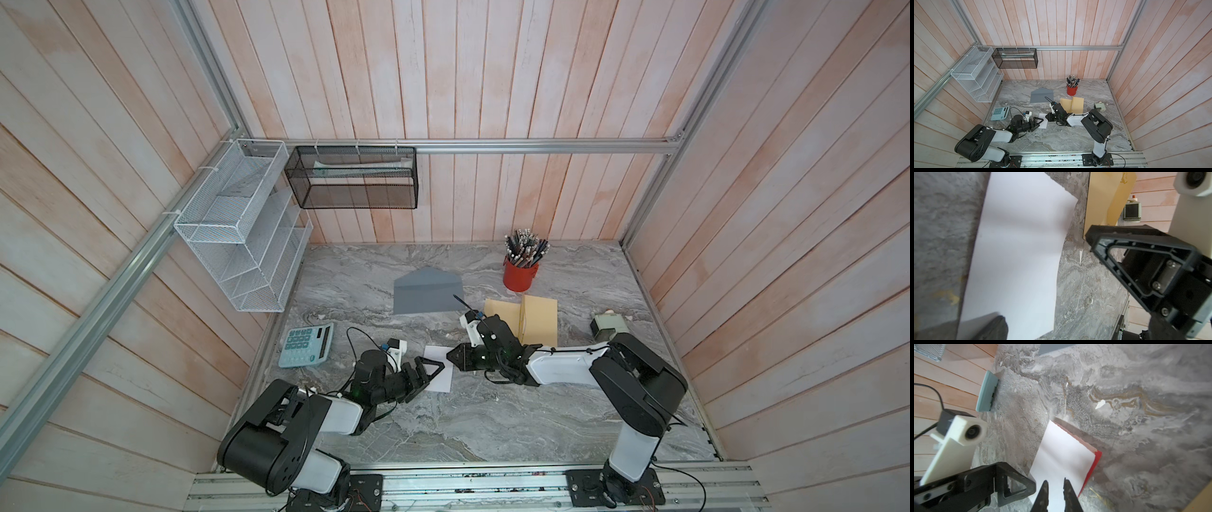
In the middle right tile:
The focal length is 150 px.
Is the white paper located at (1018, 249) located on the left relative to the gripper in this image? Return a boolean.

True

